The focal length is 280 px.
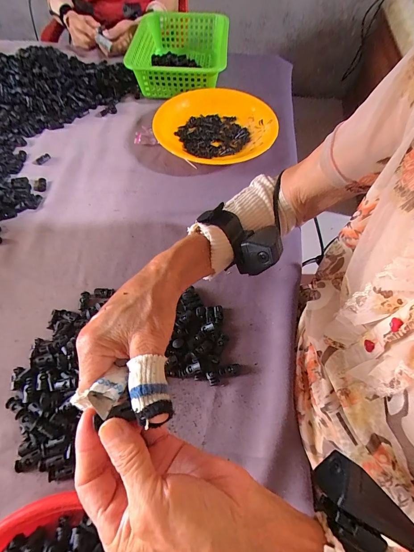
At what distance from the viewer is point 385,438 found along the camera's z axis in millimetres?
258

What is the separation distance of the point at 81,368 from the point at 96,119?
62.6cm

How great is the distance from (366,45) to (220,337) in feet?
5.655

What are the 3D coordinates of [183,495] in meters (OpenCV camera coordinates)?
(-0.013, 0.122, 0.155)

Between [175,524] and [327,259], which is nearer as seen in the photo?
[175,524]

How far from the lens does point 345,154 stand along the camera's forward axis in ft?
0.815

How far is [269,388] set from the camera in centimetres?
34.2

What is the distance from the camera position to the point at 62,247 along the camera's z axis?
0.454 meters

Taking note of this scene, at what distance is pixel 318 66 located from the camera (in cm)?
141.6

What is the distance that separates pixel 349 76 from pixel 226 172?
1400mm

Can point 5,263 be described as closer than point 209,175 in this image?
Yes

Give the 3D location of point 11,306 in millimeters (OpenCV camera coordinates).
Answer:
(-279, 44, 401)

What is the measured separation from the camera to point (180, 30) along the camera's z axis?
2.553 ft

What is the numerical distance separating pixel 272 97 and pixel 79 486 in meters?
0.794

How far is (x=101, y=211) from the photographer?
495 mm

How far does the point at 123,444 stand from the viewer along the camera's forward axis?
0.554 ft

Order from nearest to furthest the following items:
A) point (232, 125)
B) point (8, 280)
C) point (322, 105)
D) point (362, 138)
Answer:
1. point (362, 138)
2. point (8, 280)
3. point (232, 125)
4. point (322, 105)

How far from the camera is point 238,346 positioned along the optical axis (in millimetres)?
374

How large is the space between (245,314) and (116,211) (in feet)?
0.953

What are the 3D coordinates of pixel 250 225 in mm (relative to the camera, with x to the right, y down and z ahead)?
(48, -55, 306)

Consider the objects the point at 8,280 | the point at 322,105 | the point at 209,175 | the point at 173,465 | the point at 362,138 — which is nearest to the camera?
the point at 173,465

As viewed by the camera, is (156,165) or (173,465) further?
(156,165)

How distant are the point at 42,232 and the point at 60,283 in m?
0.111
